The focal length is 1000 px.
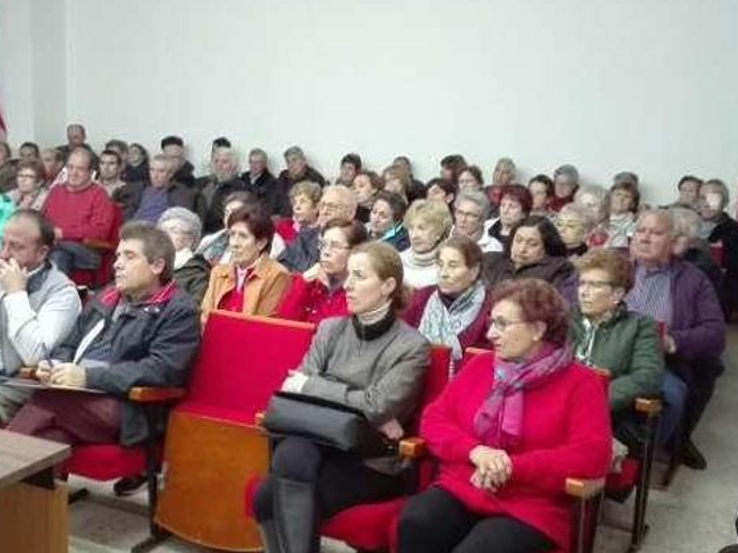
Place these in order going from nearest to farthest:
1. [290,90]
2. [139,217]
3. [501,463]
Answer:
[501,463]
[139,217]
[290,90]

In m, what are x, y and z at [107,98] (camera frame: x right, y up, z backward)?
(-2.59, 1.77, -9.82)

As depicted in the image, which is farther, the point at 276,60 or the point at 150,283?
the point at 276,60

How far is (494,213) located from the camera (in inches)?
286

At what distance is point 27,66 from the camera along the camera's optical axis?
9441 mm

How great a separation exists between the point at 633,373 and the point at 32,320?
196 cm

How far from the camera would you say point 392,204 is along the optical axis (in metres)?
5.06

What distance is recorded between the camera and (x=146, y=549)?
3.17 metres

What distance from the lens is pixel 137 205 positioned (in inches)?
300

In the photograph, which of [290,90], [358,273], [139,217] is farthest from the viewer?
[290,90]

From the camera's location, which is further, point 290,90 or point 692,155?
point 290,90

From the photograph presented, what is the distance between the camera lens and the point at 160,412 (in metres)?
3.13

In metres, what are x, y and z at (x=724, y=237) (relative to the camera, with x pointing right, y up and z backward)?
(2.32, 0.26, -6.68)

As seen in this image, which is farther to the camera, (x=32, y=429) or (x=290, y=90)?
(x=290, y=90)

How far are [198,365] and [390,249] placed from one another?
2.46 feet

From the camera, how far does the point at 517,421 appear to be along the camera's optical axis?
260 centimetres

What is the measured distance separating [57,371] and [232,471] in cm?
62

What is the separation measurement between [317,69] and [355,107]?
1.66 ft

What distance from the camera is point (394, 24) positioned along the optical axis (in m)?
8.49

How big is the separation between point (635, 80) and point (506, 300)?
5.58 metres

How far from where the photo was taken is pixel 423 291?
12.4ft

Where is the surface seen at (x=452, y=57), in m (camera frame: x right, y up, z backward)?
(0.69, 1.82, -8.33)

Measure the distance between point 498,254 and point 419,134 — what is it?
14.0 ft
